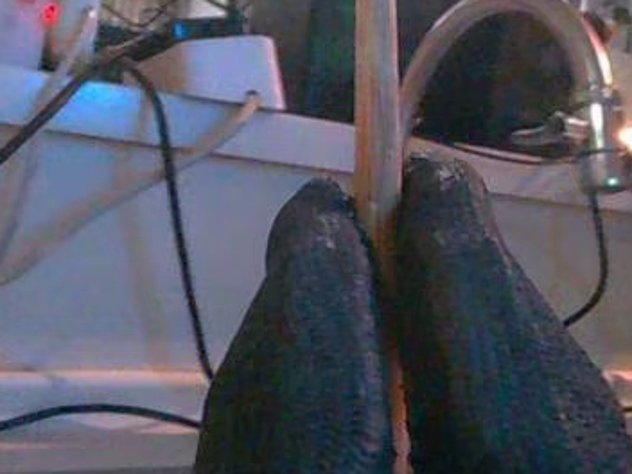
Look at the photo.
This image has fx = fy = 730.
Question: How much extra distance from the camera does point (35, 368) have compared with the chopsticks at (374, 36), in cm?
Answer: 38.8 cm

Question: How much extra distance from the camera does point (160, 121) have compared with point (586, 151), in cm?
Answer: 7.0 cm

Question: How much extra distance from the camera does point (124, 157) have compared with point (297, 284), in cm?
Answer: 41.0 cm

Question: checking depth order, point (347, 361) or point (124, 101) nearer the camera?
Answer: point (347, 361)

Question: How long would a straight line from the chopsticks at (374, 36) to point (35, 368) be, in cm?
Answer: 44.8 cm

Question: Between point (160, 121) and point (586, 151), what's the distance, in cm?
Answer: 23.9 cm

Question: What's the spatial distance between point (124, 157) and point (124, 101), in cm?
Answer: 4.2 cm

